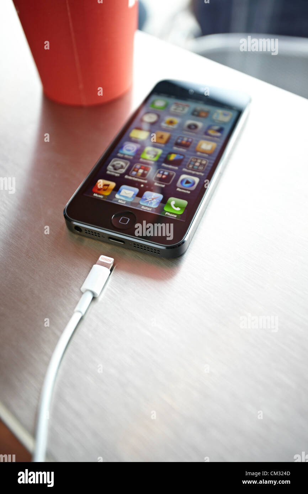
Please tell me whether the white lightning cable or the black iphone is farther from the camera. Tell me briefly. -> The black iphone, by depth.
which of the spot at (256,304) and the spot at (153,107) does the camera see from farther away
Tell me briefly. -> Probably the spot at (153,107).
Which is farther away in this picture, the spot at (20,397) or the spot at (298,103)? Answer in a sentence. -> It would be the spot at (298,103).
How far would I have to move to get from the white lightning cable @ (60,349) to the spot at (298,103) in a straight line (cm)? Answer in a sentence. -> It comes to 20.8cm.
What distance separates the spot at (153,107) from the black iphone @ (160,169) (cm)? Answer in a sentence. -> The distance is about 5.1cm.
How much distance lies between the spot at (20,397) and the spot at (256,304), point to point (cm)? Tell me briefly. -> Straight line: 11.2cm.
